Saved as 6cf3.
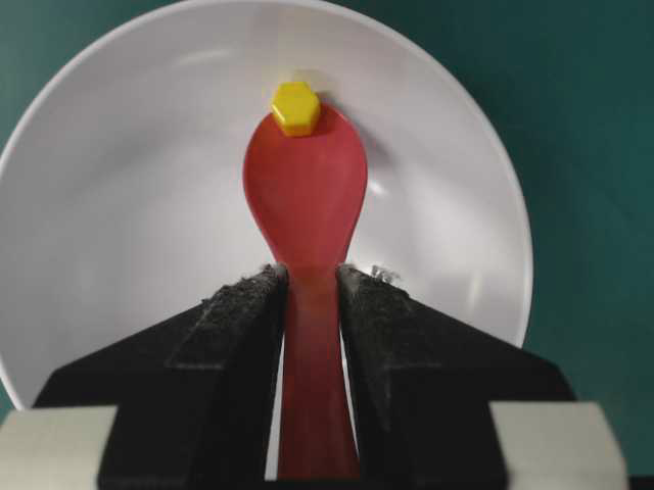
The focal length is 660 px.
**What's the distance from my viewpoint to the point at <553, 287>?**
Somewhere near 0.261m.

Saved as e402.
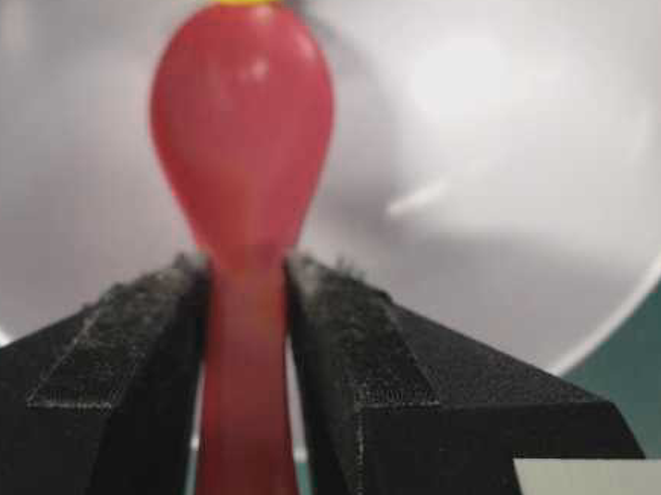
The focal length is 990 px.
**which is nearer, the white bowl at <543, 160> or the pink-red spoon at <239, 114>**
Closer: the pink-red spoon

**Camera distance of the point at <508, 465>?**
0.081m or so.

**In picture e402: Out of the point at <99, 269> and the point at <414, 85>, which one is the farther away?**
The point at <414, 85> is farther.

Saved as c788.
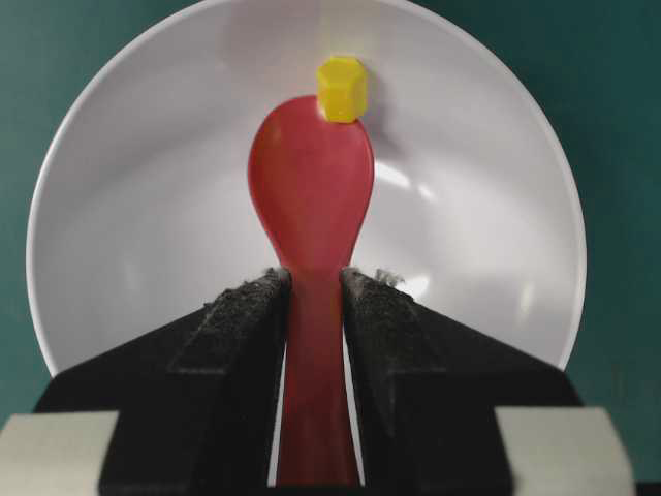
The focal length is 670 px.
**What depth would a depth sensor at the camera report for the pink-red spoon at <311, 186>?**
Its depth is about 0.185m.

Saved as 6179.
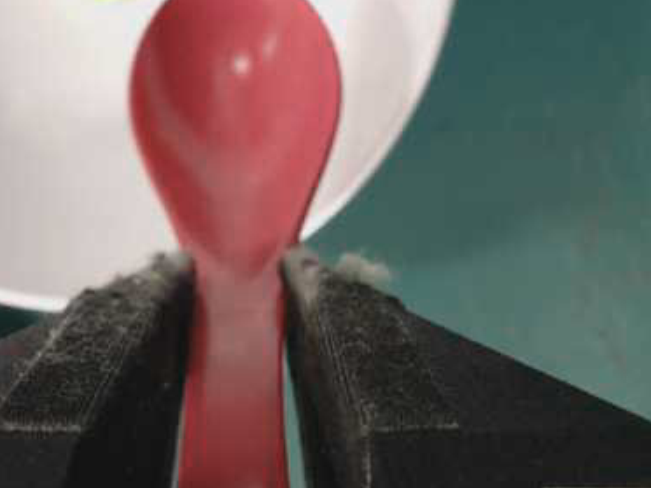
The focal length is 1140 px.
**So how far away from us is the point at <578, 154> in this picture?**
Maybe 0.280m.

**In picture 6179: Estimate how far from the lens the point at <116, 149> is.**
0.259m from the camera.

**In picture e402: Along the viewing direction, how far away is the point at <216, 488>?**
Roughly 0.140m.

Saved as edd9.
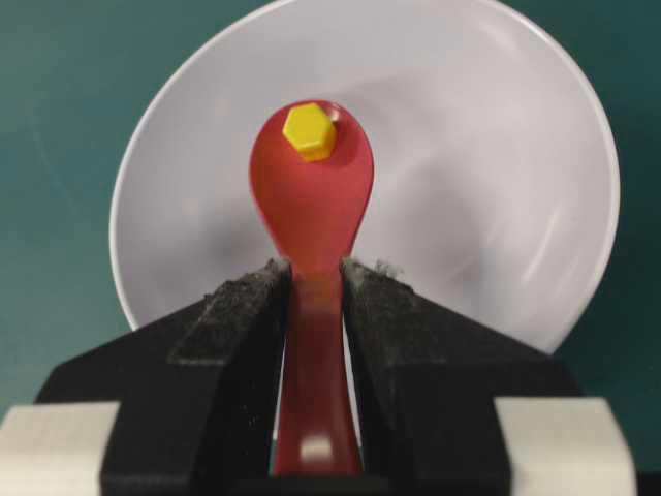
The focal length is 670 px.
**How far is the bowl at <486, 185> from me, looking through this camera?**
Maybe 0.245m.

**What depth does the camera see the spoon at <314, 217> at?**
The camera is 0.180m from the spoon at <314, 217>.

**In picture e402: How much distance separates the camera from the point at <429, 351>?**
I'd say 0.104m.

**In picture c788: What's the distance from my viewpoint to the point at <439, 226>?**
Roughly 0.240m from the viewpoint.

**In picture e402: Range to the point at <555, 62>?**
Roughly 0.214m from the viewpoint.

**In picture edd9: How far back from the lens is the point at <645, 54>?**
The point at <645, 54> sits about 0.271m away.

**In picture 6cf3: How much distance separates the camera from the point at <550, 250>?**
Its depth is about 0.260m.

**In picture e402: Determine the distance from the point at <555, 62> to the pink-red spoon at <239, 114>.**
Looks like 0.073m.

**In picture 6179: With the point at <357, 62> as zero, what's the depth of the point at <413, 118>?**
Looks like 0.037m.

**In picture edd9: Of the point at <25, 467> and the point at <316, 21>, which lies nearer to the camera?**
I'd say the point at <25, 467>.

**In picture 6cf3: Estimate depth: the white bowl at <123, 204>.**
It's about 0.230m away.

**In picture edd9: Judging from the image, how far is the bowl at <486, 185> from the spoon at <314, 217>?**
They're about 0.091m apart.

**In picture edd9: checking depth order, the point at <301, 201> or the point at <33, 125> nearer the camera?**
Closer: the point at <301, 201>

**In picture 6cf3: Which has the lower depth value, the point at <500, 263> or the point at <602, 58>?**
Closer: the point at <500, 263>

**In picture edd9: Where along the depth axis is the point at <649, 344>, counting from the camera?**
I'd estimate 0.227m.

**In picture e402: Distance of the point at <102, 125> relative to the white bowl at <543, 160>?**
The distance is about 0.094m.

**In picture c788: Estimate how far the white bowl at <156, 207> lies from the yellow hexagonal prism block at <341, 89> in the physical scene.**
My estimate is 0.077m.

